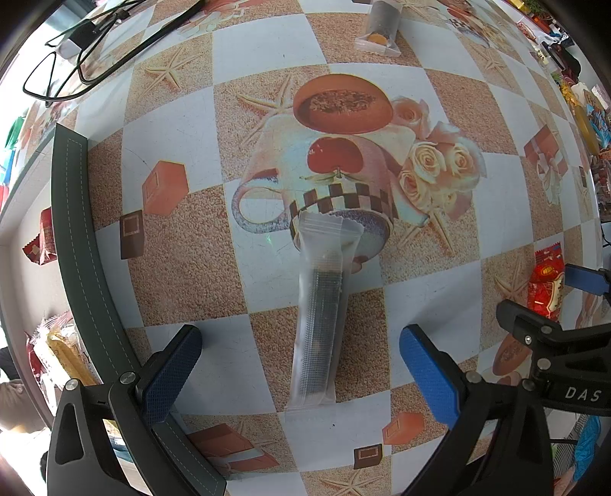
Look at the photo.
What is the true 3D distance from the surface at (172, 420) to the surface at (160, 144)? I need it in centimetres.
17.1cm
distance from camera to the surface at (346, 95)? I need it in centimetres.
10.0cm
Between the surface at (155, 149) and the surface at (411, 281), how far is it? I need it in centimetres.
15.3cm
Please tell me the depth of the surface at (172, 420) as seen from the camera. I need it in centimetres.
11.2cm
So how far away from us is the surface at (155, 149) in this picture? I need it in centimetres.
10.2cm
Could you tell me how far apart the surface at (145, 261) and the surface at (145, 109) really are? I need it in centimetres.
9.6cm
